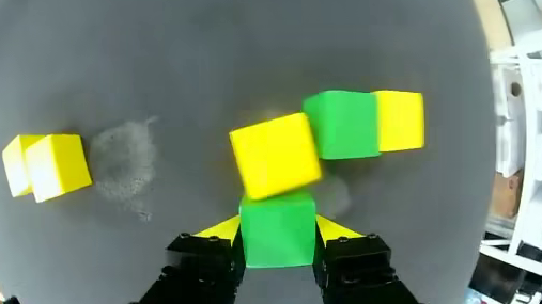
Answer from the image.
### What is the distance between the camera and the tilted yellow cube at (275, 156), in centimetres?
Somewhere near 8.8 centimetres.

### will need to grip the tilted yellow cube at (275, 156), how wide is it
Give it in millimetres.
I'd say 32 millimetres.

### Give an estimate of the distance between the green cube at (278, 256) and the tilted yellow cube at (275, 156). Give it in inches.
Looks like 1.7 inches.

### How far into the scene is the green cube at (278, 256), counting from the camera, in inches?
Its depth is about 3.4 inches.

